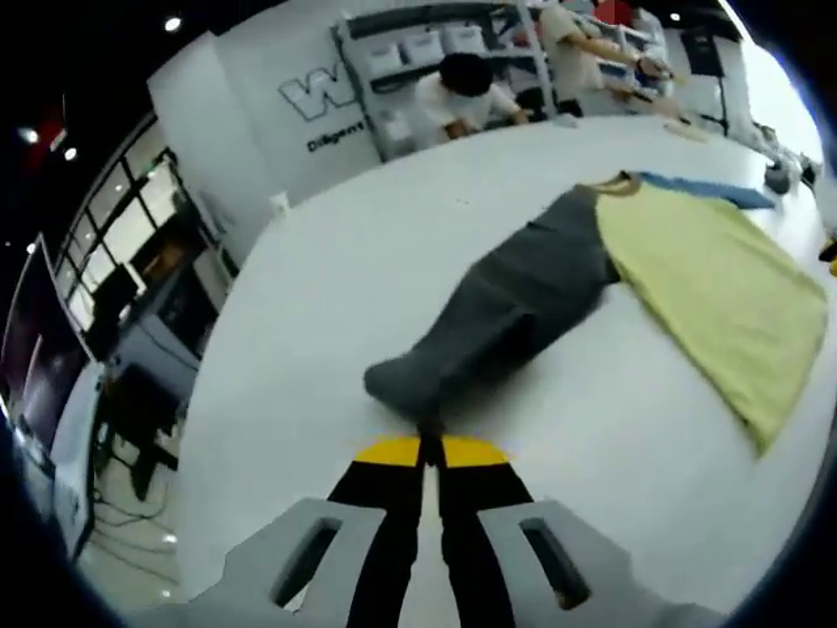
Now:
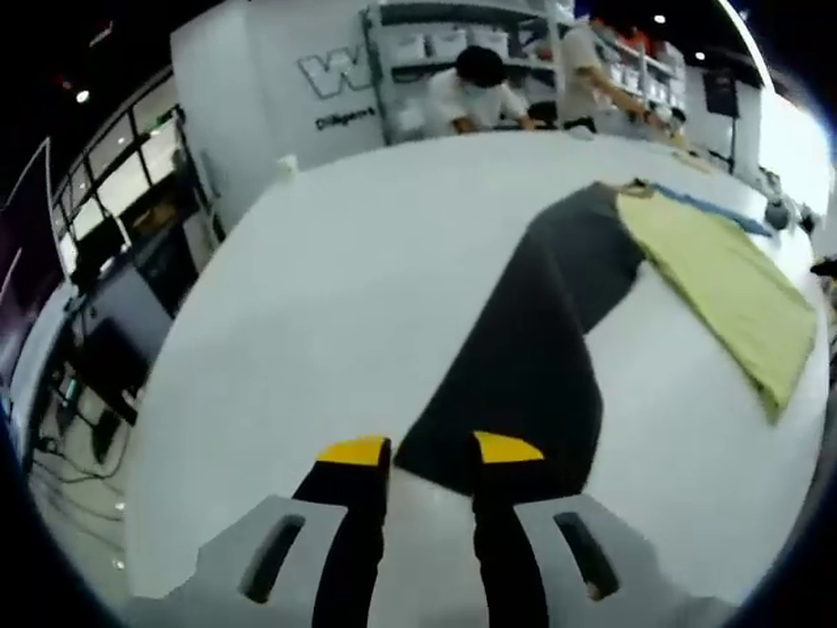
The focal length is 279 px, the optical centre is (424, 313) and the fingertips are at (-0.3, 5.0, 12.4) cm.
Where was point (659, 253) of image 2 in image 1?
[635, 272]
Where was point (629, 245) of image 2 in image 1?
[606, 266]
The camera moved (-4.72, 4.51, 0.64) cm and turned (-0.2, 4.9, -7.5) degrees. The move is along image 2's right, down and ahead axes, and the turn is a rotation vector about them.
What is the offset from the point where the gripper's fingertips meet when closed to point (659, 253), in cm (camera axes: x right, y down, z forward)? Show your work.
Same point in image 1: (635, 272)
Lens distortion: too large to triangulate
Depth by eye ≈ 19.6 cm
Right of the camera ≈ 23.1 cm
Down from the camera ≈ -6.0 cm
Offset = (right, down, depth) − fingertips = (23.1, -6.0, 19.6) − (-0.3, 5.0, 12.4) = (23.4, -11.0, 7.2) cm
Between the fingers? no
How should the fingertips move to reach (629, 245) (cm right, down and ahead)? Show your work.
Same point in image 1: (606, 266)
Lens distortion: too large to triangulate
Depth by eye ≈ 21.1 cm
Right of the camera ≈ 19.9 cm
Down from the camera ≈ -6.7 cm
Offset = (right, down, depth) − fingertips = (19.9, -6.7, 21.1) − (-0.3, 5.0, 12.4) = (20.2, -11.7, 8.7) cm
Between the fingers? no
